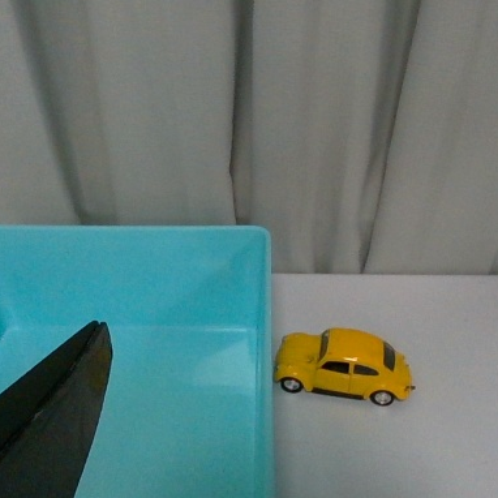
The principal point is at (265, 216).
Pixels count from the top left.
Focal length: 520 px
1. how far away is the toy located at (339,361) from the gripper's fingertips in x, y and z? use cm and camera axes x right, y up, z backward, measuring from the fingertips.
(4.6, -8.7, -28.4)
